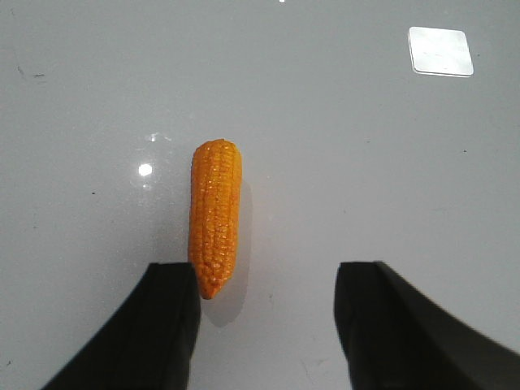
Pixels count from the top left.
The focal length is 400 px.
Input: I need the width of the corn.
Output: ~4.0 centimetres.
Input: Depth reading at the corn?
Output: ~32.0 centimetres.
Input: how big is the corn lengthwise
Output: ~13.4 centimetres.
